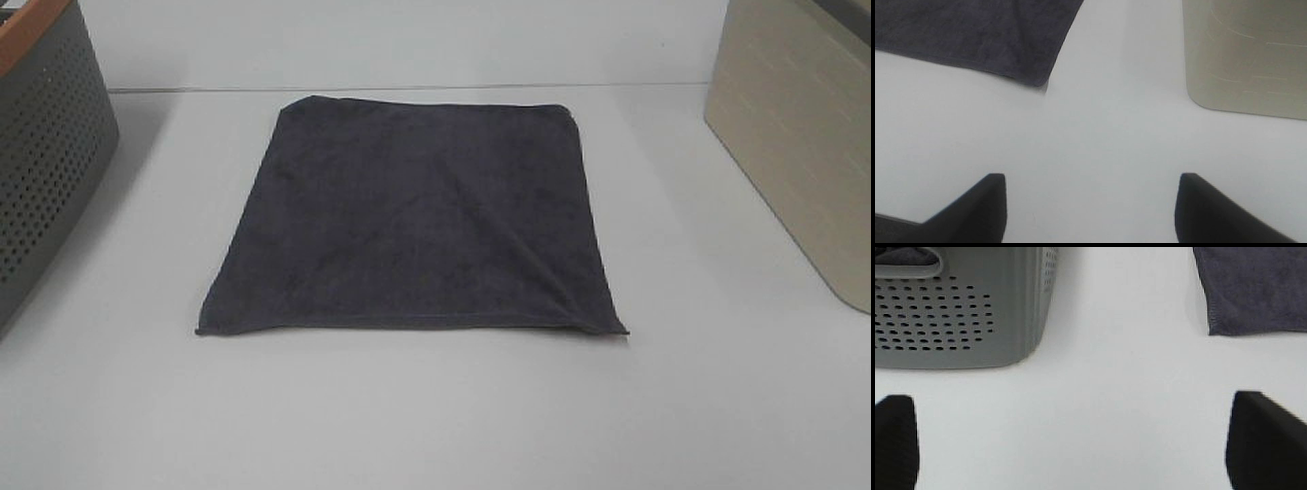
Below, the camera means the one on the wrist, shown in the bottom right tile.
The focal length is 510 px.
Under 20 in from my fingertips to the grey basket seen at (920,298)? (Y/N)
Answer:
Y
